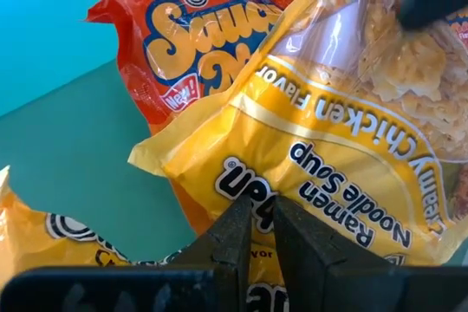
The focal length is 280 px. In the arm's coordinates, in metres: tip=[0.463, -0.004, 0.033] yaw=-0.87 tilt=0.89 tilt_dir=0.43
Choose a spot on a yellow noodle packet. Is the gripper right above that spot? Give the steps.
Yellow noodle packet: pixel (361, 108)
Where the gripper would land: (262, 207)
Gap right in the picture ≈ 0.027 m
Gap up in the picture ≈ 0.029 m
Picture right, in the arm's axes = (cos(yaw), sin(yaw)) = (cos(-0.87), sin(-0.87)) = (0.645, -0.764)
Picture up, in the arm's axes = (-sin(yaw), cos(yaw)) = (0.764, 0.645)
Move = gap right · picture right + gap up · picture up = 0.027 · (0.645, -0.764) + 0.029 · (0.764, 0.645) = (0.040, -0.002) m
Goal = tip + move = (0.463, -0.004) + (0.040, -0.002) = (0.503, -0.006) m
Distance to move = √(0.040² + (-0.002)²) = 0.040 m
Lined up (within 0.02 m)? 0.040 ≥ 0.02, so no
